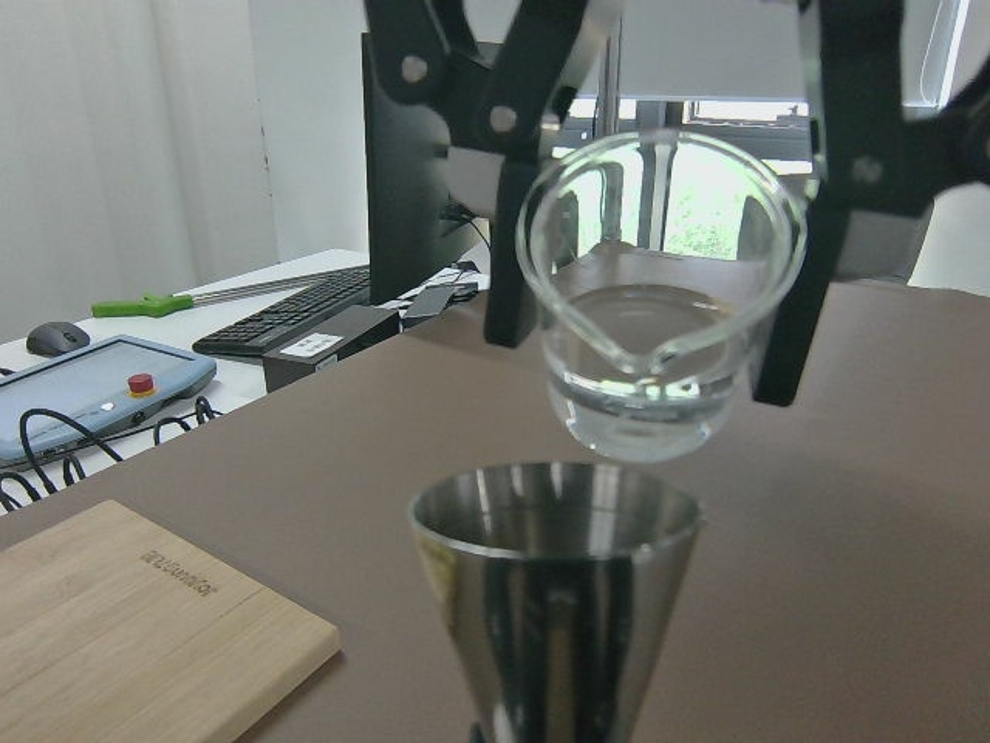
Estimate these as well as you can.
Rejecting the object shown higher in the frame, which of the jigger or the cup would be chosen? the jigger
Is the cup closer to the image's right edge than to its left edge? yes
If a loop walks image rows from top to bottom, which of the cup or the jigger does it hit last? the jigger
